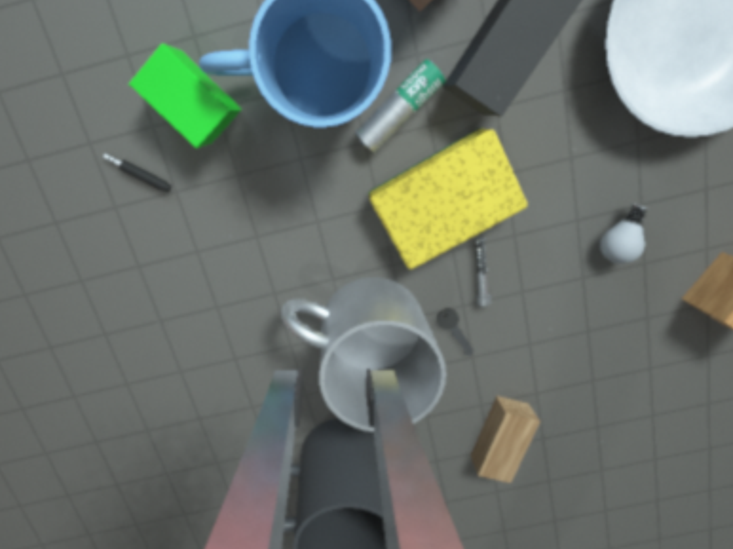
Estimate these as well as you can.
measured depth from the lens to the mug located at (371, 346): 16.6 inches
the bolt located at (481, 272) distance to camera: 15.8 inches
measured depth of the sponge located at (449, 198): 14.2 inches
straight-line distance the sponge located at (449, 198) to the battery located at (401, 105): 2.9 inches
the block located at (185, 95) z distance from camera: 12.1 inches
